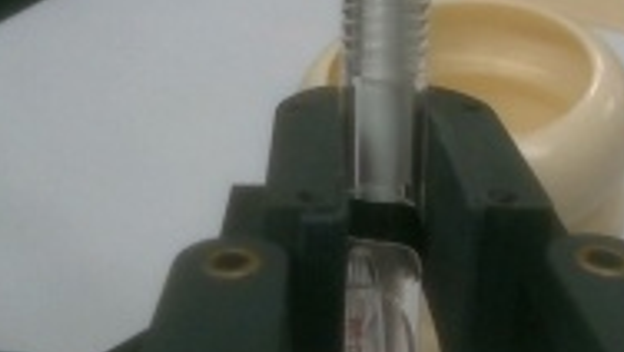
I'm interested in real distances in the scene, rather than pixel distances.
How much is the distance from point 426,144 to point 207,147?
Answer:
My estimate is 28.2 centimetres.
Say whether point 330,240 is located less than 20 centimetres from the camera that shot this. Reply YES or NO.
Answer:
YES
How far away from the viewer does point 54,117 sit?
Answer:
It's 40.6 centimetres away.
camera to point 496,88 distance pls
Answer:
23.9 centimetres from the camera.
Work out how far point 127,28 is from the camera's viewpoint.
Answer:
I'd estimate 47.1 centimetres.
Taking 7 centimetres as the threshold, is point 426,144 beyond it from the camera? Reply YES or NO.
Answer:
YES
